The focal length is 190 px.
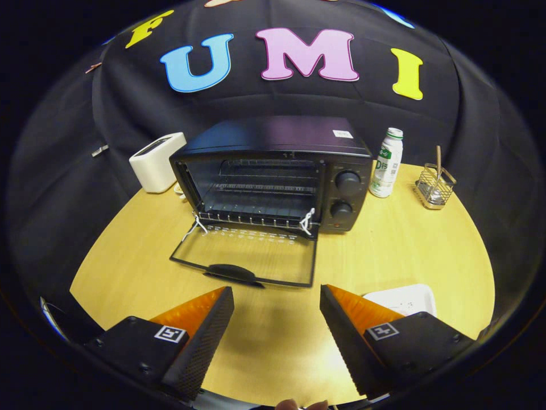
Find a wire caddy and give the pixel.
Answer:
(434, 185)

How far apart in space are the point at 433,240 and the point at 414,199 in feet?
0.506

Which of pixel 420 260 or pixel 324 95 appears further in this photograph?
pixel 324 95

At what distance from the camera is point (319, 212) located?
32.0 cm

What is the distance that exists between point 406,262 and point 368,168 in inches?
8.55

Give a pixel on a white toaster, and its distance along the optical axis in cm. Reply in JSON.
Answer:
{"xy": [156, 162], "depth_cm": 47.5}

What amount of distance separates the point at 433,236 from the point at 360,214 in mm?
191

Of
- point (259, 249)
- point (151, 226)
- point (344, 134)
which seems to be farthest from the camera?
point (151, 226)

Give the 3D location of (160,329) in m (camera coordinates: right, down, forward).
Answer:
(-0.058, 0.071, 0.059)

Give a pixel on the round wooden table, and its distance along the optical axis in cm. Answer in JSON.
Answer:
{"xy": [410, 245], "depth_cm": 29.5}

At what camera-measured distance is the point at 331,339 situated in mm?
195

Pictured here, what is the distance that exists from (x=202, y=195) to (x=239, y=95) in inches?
18.94

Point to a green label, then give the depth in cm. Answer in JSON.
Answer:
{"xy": [385, 152], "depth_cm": 36.4}

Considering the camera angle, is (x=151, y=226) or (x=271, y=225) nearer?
(x=271, y=225)

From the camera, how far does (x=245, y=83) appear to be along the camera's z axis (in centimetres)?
53.2

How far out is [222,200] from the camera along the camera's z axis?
1.359ft

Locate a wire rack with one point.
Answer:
(257, 199)

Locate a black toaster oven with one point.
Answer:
[274,171]

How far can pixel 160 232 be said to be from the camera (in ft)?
1.379

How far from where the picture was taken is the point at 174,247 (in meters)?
0.374

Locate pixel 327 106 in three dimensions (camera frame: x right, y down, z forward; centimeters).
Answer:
(19.5, -41.5, 56.9)

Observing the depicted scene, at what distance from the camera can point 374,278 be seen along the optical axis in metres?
0.263

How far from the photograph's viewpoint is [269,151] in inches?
9.81
